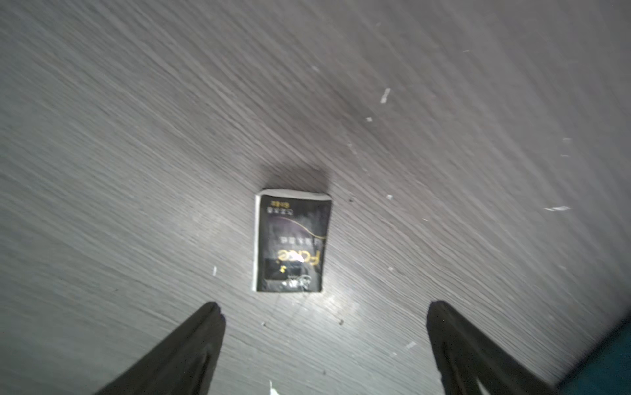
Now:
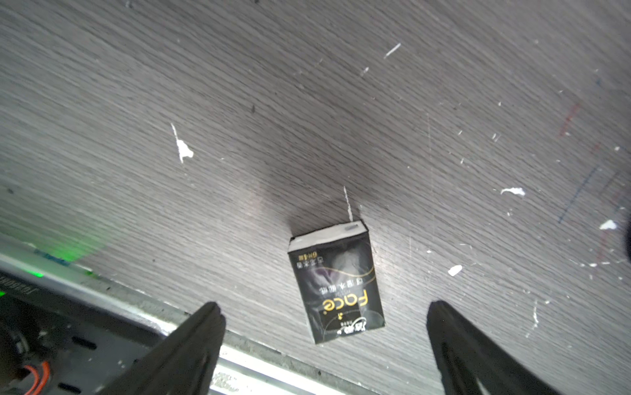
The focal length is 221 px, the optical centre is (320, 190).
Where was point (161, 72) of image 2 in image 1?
[275, 358]
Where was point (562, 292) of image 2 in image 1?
out of view
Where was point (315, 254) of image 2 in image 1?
moved
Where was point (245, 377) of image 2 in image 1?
out of view
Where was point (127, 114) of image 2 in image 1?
[246, 379]
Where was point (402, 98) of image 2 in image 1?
[413, 368]
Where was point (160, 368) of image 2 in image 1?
on the gripper
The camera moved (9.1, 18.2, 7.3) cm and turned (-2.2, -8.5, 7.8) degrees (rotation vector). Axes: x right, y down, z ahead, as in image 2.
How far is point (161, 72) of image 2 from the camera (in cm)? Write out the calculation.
Match in image 1: (275, 358)
Lens distortion: small, but non-square pixels can throw off triangulation
Depth by eye ≈ 11.6 cm
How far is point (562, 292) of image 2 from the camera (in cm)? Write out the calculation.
Match in image 1: out of view, so can't triangulate
Depth by eye ≈ 16.1 cm
